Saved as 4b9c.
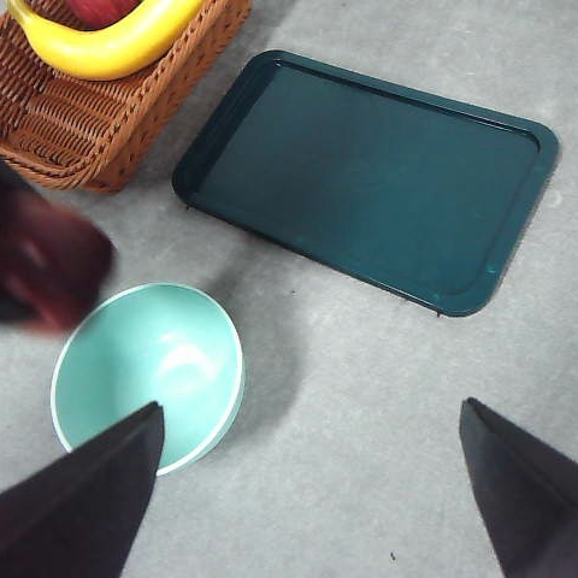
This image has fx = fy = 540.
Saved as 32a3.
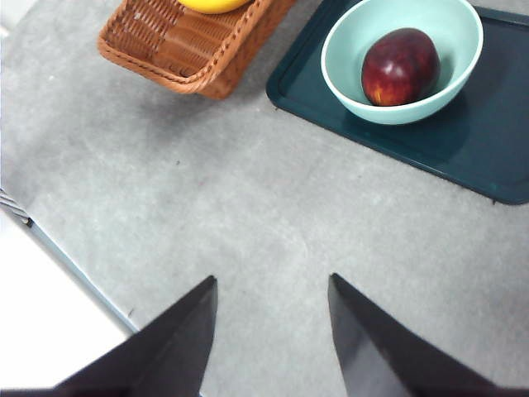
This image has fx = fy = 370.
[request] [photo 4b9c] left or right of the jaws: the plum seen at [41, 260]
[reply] left
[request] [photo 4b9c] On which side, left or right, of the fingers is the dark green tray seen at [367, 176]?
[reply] right
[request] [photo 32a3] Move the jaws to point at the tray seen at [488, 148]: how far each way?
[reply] 17.1 cm to the right, then 0.1 cm up
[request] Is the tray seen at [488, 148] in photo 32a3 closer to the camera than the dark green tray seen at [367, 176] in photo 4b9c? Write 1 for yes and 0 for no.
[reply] 1
